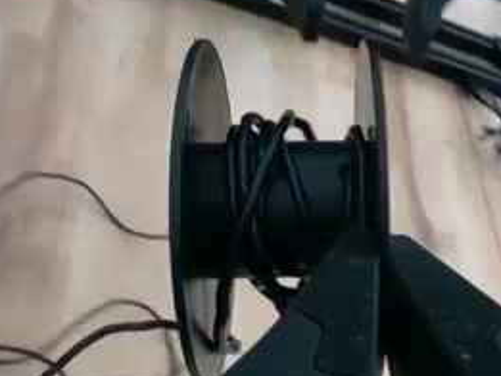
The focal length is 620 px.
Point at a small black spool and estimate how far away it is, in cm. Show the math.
Position in the image: (269, 217)
Endpoints: (169, 212), (388, 212)
Span in pixels = 388 - 169 = 219 px
Real span ≈ 3.8 cm
Distance = focal length * real span / span in pixels = 620 * 3.8 / 219 = 10.8 cm
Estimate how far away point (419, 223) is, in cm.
51.4
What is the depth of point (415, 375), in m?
0.08
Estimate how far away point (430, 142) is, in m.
0.58
